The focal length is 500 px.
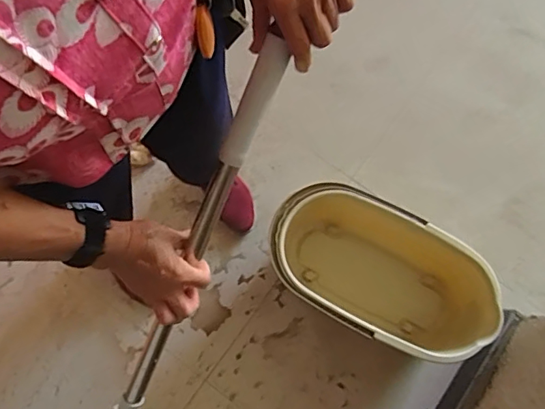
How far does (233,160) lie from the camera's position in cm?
55.2

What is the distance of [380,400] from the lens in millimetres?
1170

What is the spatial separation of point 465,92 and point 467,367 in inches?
28.80

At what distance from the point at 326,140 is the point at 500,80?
50.1 centimetres

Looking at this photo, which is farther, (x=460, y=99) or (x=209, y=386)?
(x=460, y=99)

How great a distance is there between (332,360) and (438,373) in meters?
0.245

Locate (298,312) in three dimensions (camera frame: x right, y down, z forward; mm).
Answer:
(62, 261, 1213)

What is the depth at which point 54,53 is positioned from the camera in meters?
0.273

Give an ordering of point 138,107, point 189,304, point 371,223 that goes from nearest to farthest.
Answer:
point 138,107, point 189,304, point 371,223

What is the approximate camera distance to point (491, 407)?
3.148 ft

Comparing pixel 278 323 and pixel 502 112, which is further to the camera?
pixel 502 112

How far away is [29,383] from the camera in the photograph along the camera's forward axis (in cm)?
120.5

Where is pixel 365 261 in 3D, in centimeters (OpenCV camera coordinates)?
(23.0, 14.1, 124.9)

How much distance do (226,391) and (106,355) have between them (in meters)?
0.295

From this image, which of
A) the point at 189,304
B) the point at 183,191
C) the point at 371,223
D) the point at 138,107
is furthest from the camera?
the point at 183,191

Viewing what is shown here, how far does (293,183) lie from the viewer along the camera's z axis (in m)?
1.279

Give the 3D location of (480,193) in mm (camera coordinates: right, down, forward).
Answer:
(536, -29, 1303)

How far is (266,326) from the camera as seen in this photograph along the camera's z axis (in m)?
1.211

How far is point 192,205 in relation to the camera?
1.280 metres

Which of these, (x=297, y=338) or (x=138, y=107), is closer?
(x=138, y=107)

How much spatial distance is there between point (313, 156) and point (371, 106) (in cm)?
29.0

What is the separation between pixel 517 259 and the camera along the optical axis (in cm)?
125.4

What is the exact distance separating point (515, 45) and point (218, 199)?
118.3cm
